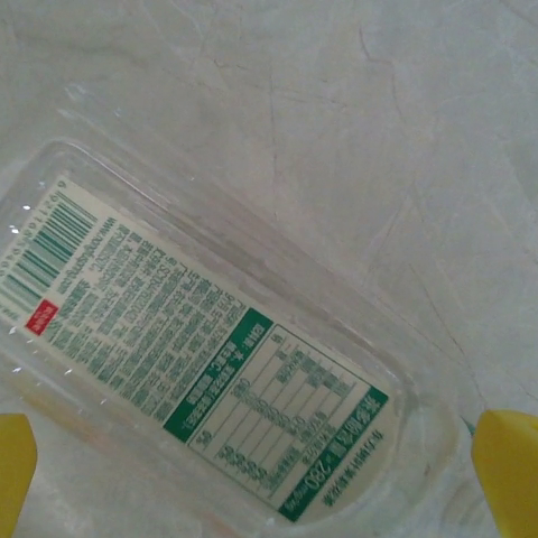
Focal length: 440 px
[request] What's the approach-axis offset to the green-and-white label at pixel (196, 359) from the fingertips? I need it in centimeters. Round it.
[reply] around 4 cm
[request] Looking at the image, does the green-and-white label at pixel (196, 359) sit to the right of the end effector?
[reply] no
